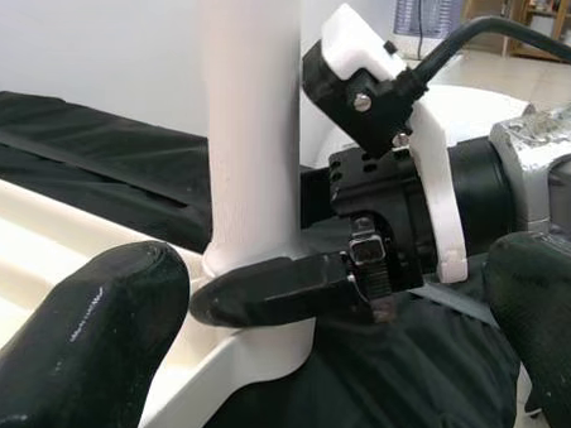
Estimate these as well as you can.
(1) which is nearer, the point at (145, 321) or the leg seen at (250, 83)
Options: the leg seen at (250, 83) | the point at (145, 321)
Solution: the point at (145, 321)
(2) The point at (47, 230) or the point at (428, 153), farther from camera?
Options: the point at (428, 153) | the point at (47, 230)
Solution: the point at (47, 230)
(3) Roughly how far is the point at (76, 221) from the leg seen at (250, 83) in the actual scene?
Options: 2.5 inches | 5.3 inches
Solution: 5.3 inches
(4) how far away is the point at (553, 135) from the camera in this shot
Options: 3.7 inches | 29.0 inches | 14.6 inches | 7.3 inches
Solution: 7.3 inches
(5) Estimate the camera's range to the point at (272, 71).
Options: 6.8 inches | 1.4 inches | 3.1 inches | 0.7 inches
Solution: 6.8 inches
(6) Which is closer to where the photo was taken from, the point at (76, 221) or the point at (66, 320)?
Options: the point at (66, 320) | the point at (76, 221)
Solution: the point at (66, 320)
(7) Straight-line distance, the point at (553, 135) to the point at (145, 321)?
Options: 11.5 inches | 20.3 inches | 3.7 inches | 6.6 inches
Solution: 6.6 inches
